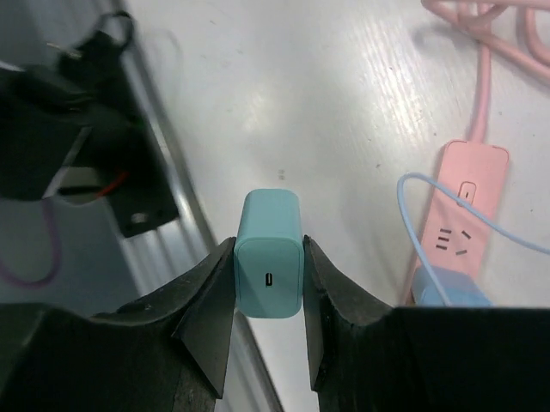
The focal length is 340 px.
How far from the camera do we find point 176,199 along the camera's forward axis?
0.329 metres

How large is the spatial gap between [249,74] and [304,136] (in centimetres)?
7.7

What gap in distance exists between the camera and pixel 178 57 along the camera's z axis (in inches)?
12.70

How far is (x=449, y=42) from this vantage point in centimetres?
26.3

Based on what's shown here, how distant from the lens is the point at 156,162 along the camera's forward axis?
33.0 cm

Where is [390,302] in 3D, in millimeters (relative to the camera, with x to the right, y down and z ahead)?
(94, 85, 292)

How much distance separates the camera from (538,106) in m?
0.251

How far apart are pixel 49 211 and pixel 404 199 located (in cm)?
37.7

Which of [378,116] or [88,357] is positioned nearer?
[88,357]

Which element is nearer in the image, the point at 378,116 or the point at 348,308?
the point at 348,308

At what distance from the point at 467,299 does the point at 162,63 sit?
0.327 meters

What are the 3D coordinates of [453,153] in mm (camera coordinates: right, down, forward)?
(125, -37, 245)

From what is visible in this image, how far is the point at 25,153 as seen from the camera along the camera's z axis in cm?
21.6

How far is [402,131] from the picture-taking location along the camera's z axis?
0.278m

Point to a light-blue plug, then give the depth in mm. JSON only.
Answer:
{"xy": [451, 287], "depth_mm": 218}

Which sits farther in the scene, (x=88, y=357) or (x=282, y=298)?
(x=282, y=298)

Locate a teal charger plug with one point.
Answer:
[269, 266]

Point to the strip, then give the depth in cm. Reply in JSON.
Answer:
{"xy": [473, 166], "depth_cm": 24.2}

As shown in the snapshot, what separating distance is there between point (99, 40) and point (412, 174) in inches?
12.73

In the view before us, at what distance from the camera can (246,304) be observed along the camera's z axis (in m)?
0.079
